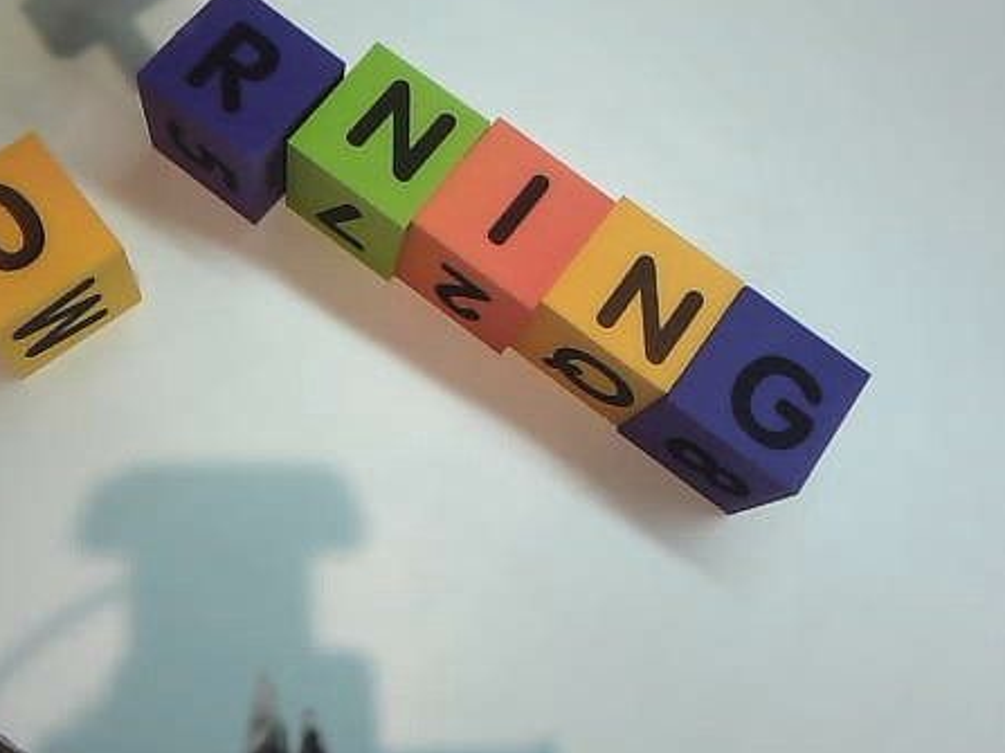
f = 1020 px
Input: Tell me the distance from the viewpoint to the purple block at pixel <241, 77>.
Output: Its depth is about 0.338 m.
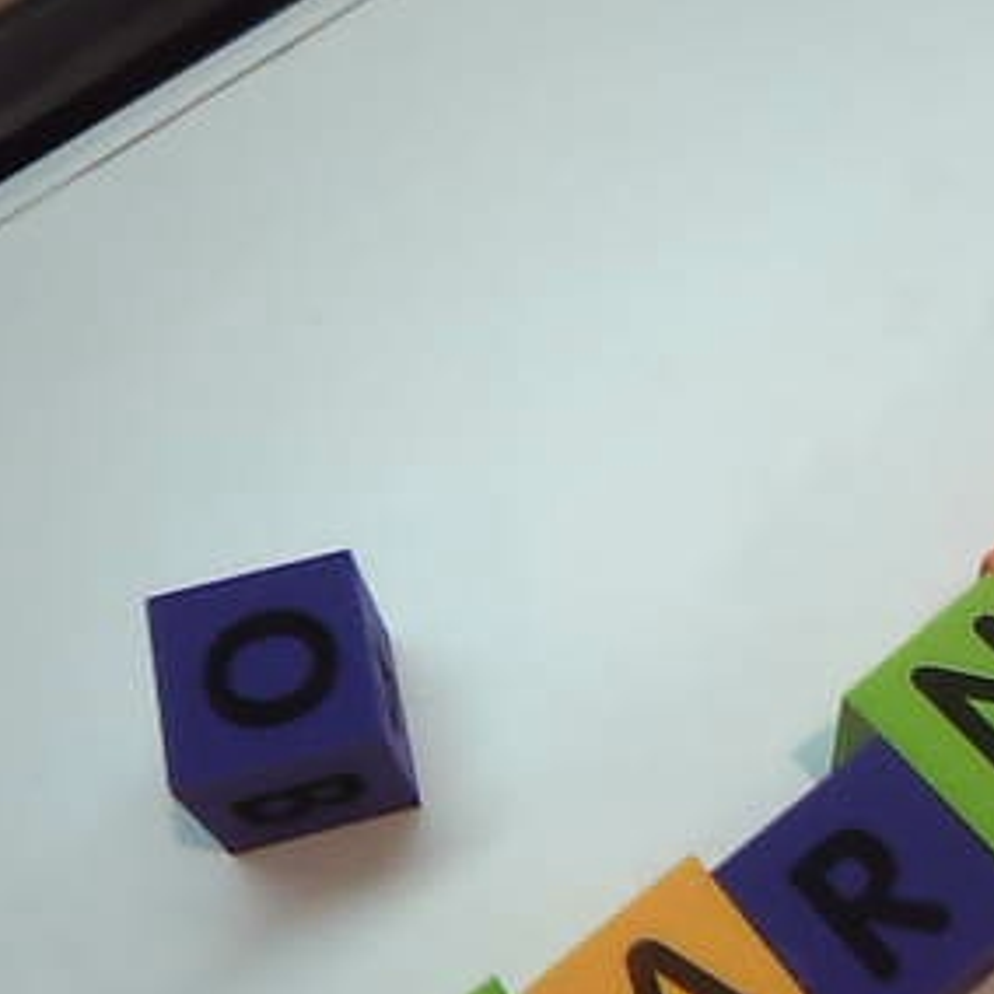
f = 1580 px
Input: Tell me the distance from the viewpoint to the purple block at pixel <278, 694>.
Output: Its depth is about 0.365 m.
